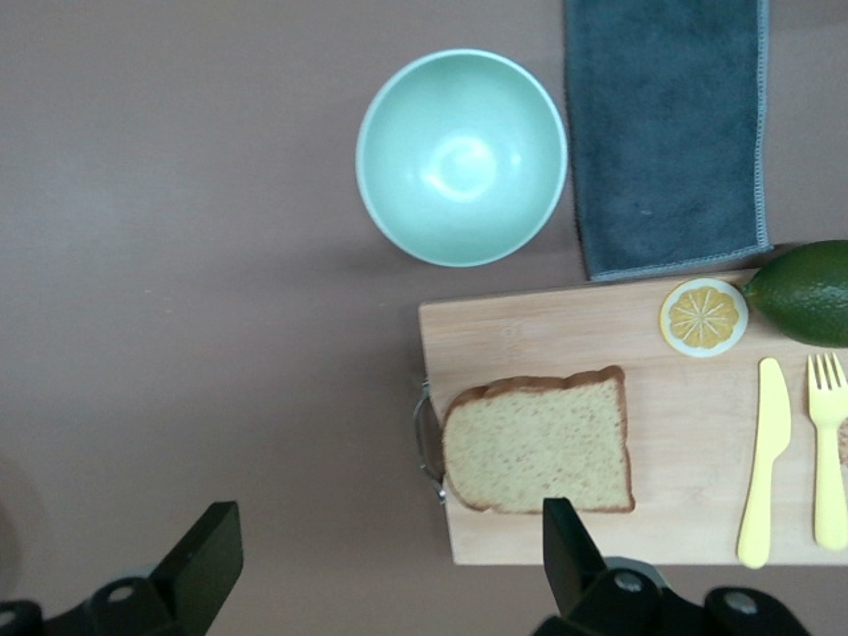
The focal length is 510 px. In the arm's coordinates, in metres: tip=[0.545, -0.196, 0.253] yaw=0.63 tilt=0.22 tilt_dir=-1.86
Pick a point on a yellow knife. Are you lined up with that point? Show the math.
Yellow knife: at (773, 414)
Going straight down, the gripper lands at: (465, 320)
Gap right in the image ~ 0.229 m
Gap up in the image ~ -0.063 m
Image right, in the arm's axes = (cos(yaw), sin(yaw)) = (cos(0.63), sin(0.63)) = (0.808, 0.589)
Image up, in the arm's axes = (-sin(yaw), cos(yaw)) = (-0.589, 0.808)
Move = gap right * image right + gap up * image up = 0.229 * (0.808, 0.589) + (-0.063) * (-0.589, 0.808) = (0.222, 0.084) m
New position = tip + move = (0.545, -0.196) + (0.222, 0.084) = (0.767, -0.112) m
Length of the move = sqrt(0.222**2 + 0.084**2) = 0.237 m
Lined up (within 0.02 m)? 0.237 >= 0.02, so no
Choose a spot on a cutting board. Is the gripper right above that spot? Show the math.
Cutting board: at (690, 404)
Going straight down, the gripper lands at: (465, 320)
Gap right in the image ~ 0.172 m
Gap up in the image ~ -0.060 m
Image right, in the arm's axes = (cos(yaw), sin(yaw)) = (cos(0.63), sin(0.63)) = (0.808, 0.589)
Image up, in the arm's axes = (-sin(yaw), cos(yaw)) = (-0.589, 0.808)
Move = gap right * image right + gap up * image up = 0.172 * (0.808, 0.589) + (-0.060) * (-0.589, 0.808) = (0.174, 0.053) m
New position = tip + move = (0.545, -0.196) + (0.174, 0.053) = (0.719, -0.143) m
Length of the move = sqrt(0.174**2 + 0.053**2) = 0.182 m
Lined up (within 0.02 m)? 0.182 >= 0.02, so no
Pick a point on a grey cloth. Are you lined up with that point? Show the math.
Grey cloth: at (664, 73)
Going straight down, the gripper lands at: (465, 320)
Gap right in the image ~ 0.130 m
Gap up in the image ~ 0.173 m
Image right, in the arm's axes = (cos(yaw), sin(yaw)) = (cos(0.63), sin(0.63)) = (0.808, 0.589)
Image up, in the arm's axes = (-sin(yaw), cos(yaw)) = (-0.589, 0.808)
Move = gap right * image right + gap up * image up = 0.130 * (0.808, 0.589) + 0.173 * (-0.589, 0.808) = (0.003, 0.216) m
New position = tip + move = (0.545, -0.196) + (0.003, 0.216) = (0.548, 0.020) m
Length of the move = sqrt(0.003**2 + 0.216**2) = 0.216 m
Lined up (within 0.02 m)? 0.216 >= 0.02, so no
